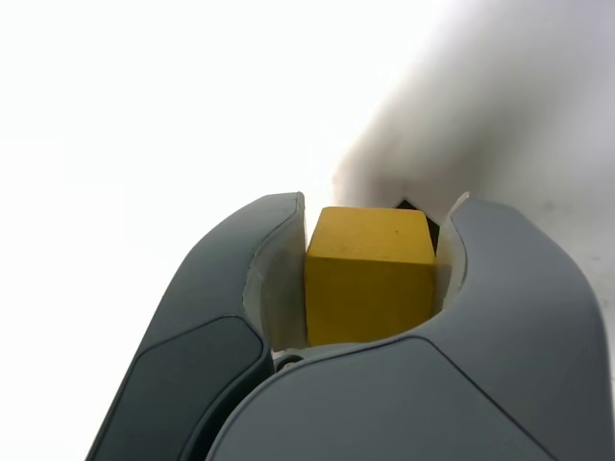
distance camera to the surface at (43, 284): 30 centimetres.
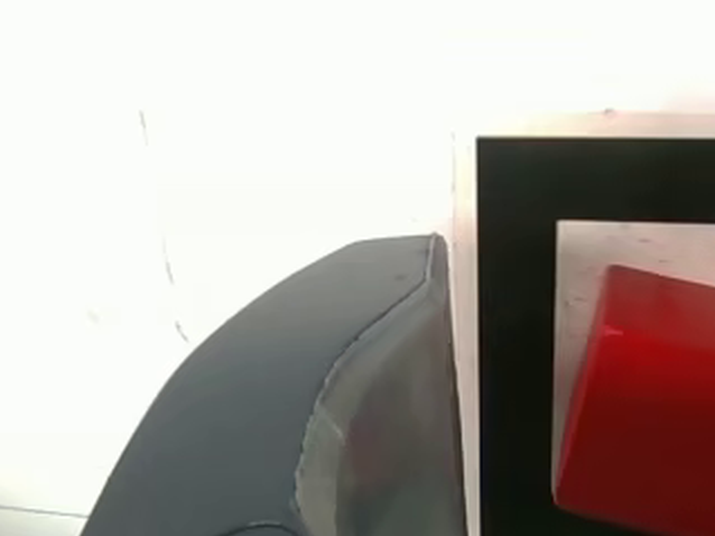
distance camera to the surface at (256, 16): 20 centimetres.
